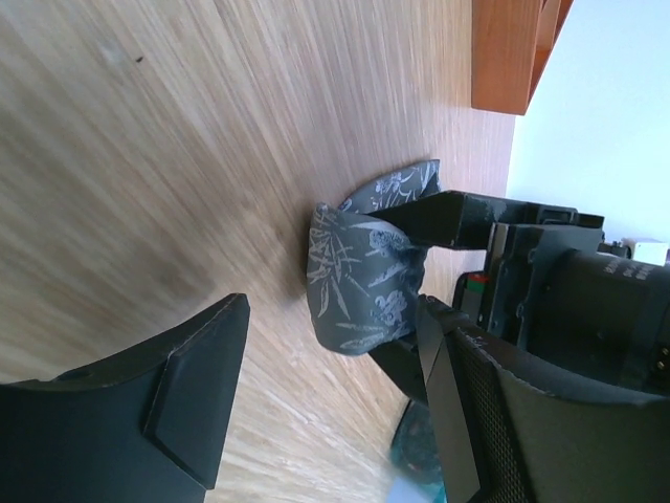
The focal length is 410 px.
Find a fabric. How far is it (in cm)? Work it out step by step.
Position in the image: (363, 264)
Endpoints: (309, 242), (423, 263)
Apparent span = √((423 − 309)² + (263 − 242)²) = 116 px
True span ≈ 5.1 cm
Depth = focal length × true span / apparent span = 410 × 5.1 / 116 = 18.0 cm
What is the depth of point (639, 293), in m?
0.138
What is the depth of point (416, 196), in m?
0.288
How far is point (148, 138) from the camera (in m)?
0.112
